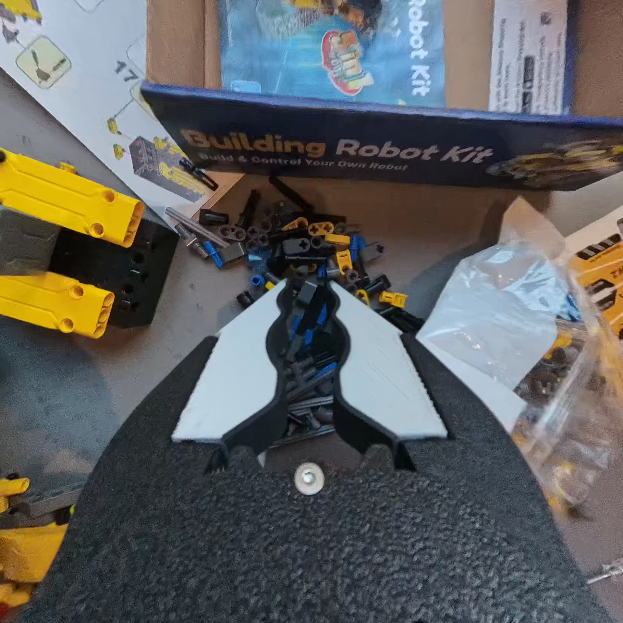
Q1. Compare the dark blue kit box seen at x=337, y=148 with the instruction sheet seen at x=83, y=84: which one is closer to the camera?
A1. Looking at the dark blue kit box seen at x=337, y=148 and the instruction sheet seen at x=83, y=84, the camera sits closer to the dark blue kit box.

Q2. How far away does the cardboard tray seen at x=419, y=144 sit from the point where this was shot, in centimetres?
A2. The cardboard tray seen at x=419, y=144 has a depth from the camera of 11.6 cm.

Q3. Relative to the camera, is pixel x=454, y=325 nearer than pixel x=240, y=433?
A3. No

